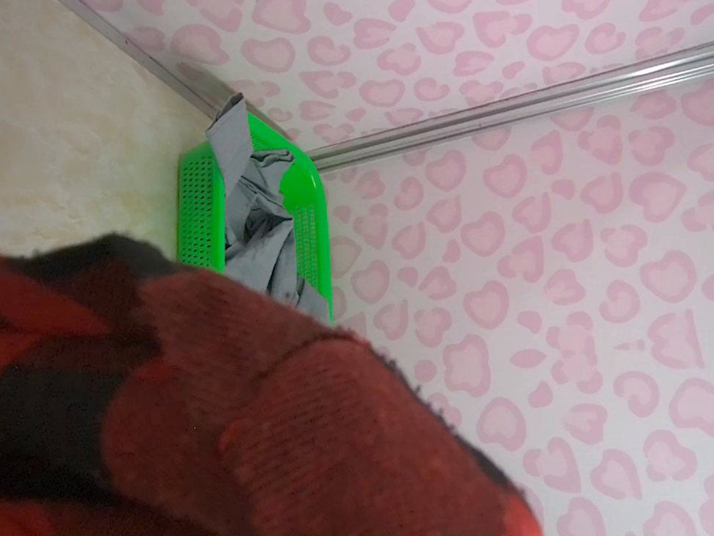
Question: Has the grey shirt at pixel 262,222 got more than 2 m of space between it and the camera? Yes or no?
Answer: no

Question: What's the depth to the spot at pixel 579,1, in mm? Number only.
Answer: 603

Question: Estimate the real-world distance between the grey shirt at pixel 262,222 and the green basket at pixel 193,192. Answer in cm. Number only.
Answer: 12.4

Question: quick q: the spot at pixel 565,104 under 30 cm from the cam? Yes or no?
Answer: no

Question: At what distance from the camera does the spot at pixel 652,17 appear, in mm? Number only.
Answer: 621

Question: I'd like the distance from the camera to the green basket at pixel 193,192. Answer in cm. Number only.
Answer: 65.4

